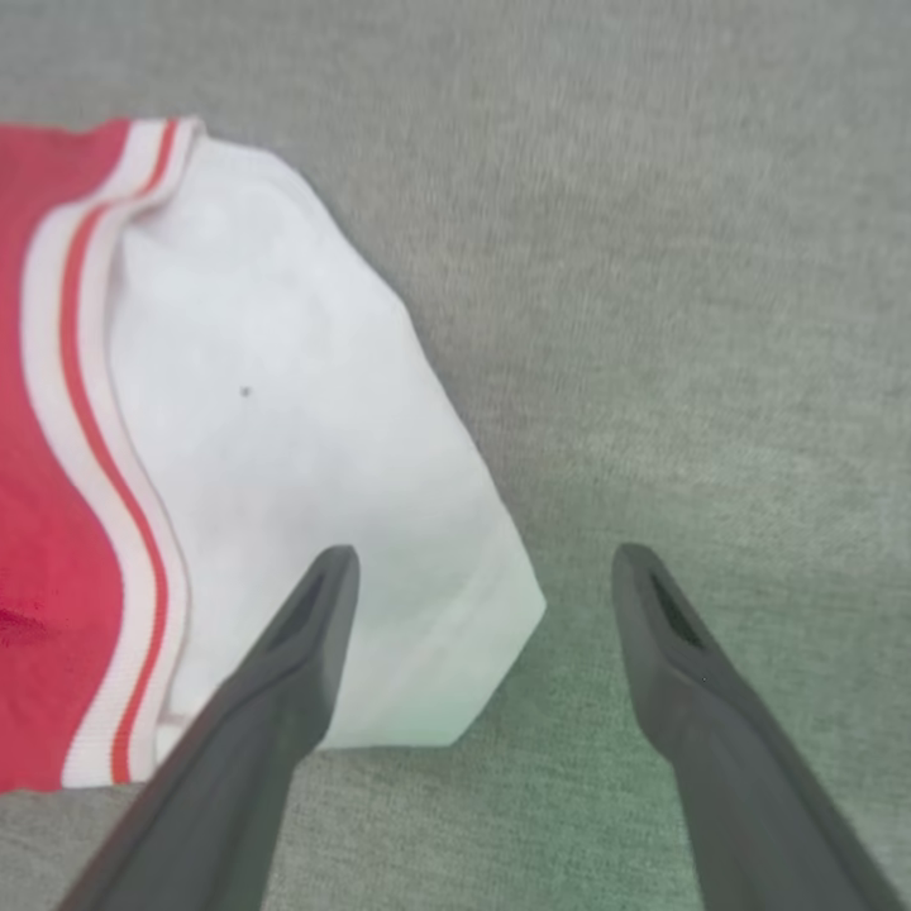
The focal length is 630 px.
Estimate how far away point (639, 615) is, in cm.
9.0
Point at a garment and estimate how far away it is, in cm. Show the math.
Location: (49, 390)
Opposite edges: (27, 128), (108, 782)
Apparent size = √((108 - 27)² + (782 - 128)²) = 659 px
Real size ≈ 13.9 cm
Depth = focal length · real size / apparent size = 630 · 13.9 / 659 = 13.3 cm
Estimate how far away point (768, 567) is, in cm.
13.1
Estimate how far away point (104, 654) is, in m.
0.126
